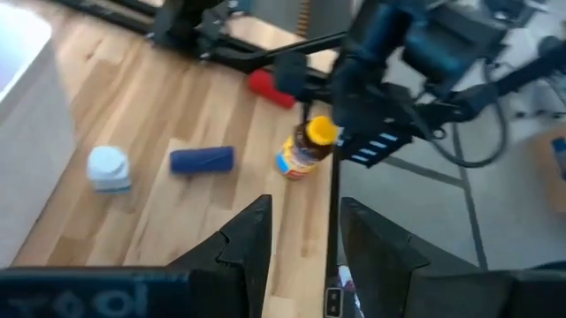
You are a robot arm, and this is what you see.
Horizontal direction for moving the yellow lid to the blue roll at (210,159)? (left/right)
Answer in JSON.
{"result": "left"}
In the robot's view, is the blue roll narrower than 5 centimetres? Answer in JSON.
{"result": true}
